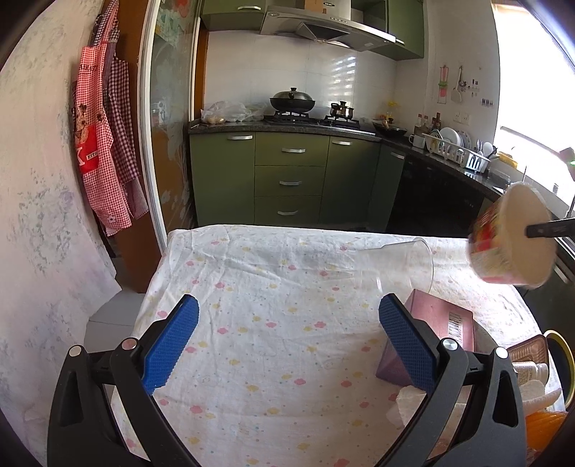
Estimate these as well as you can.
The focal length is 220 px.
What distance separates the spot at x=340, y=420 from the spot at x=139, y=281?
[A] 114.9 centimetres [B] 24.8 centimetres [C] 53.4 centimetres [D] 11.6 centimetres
A
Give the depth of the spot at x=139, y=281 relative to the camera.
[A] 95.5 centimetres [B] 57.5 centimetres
A
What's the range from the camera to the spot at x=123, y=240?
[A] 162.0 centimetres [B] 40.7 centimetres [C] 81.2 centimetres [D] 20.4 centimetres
C
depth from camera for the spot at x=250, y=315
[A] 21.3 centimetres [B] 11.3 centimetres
A
